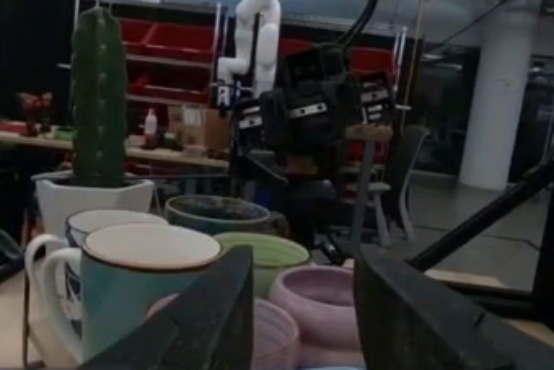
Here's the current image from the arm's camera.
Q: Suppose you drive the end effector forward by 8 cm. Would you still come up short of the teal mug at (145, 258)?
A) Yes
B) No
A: A) Yes
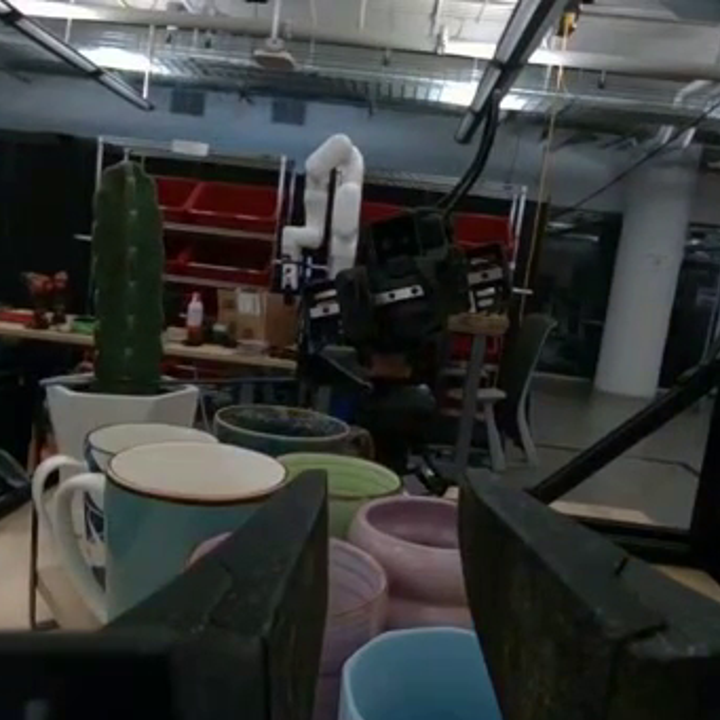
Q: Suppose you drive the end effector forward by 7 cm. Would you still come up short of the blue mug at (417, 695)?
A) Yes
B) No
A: A) Yes
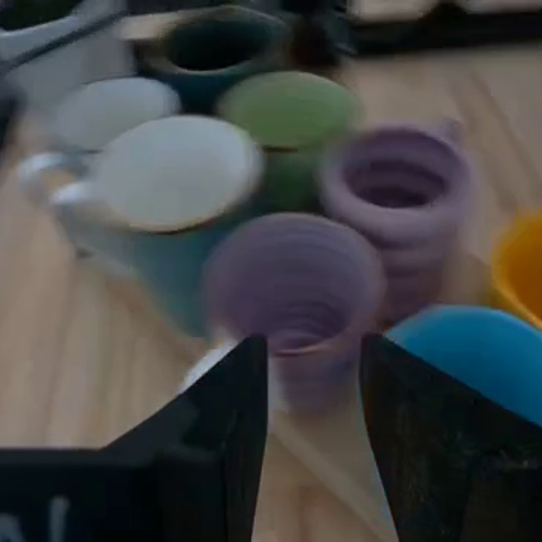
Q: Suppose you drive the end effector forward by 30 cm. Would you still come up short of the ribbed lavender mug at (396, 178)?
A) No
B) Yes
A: A) No
